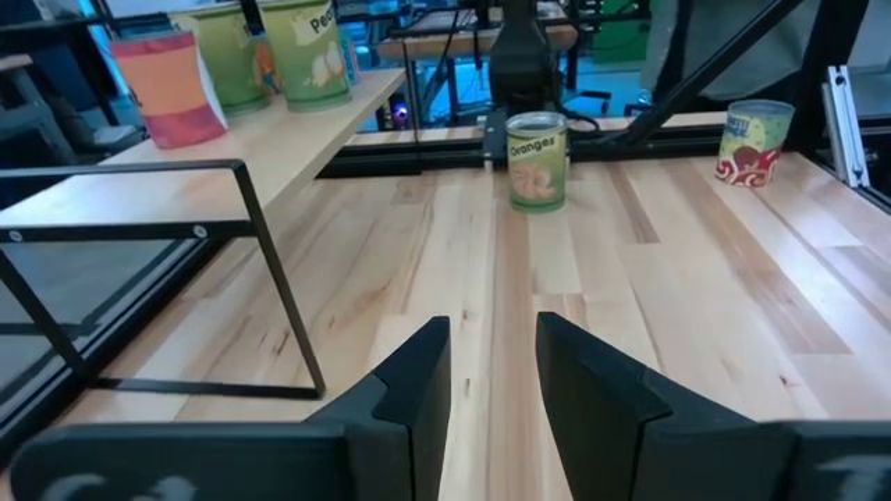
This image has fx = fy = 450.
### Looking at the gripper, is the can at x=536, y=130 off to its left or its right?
right

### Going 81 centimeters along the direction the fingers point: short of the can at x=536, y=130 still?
No

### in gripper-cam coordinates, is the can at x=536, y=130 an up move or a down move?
up

